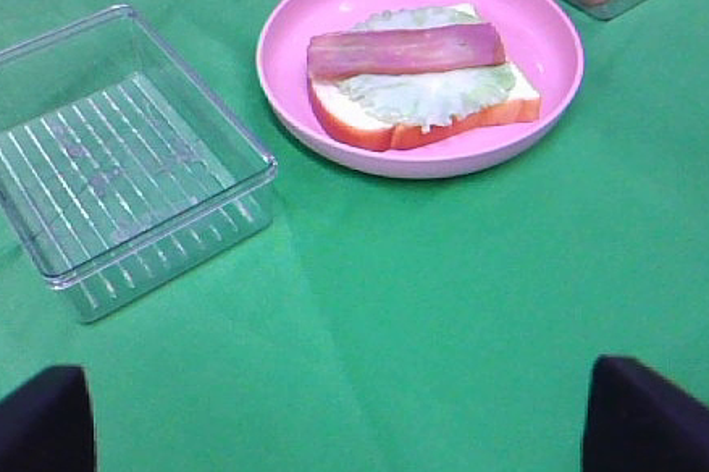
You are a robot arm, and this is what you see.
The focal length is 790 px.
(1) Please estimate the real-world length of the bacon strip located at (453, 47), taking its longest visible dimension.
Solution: 12.6 centimeters.
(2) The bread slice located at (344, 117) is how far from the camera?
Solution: 48.8 centimeters.
